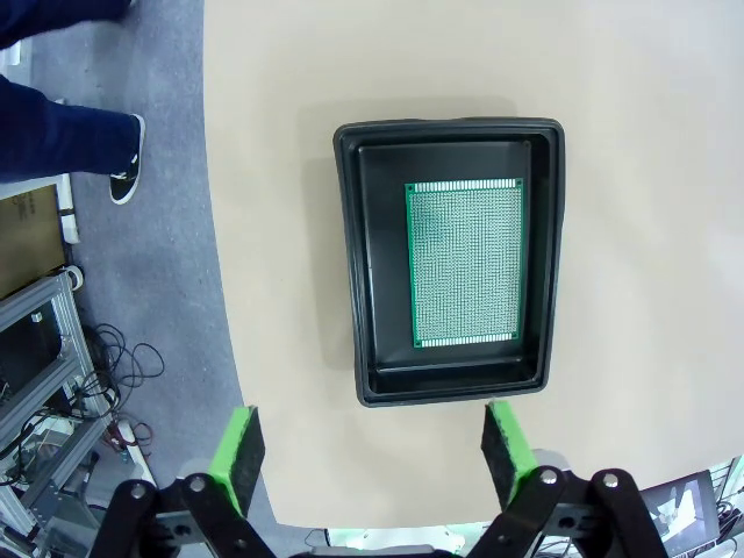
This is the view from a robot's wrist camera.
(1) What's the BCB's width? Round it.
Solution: 0.08 m
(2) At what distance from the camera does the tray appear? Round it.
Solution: 0.25 m
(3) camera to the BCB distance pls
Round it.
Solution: 0.28 m
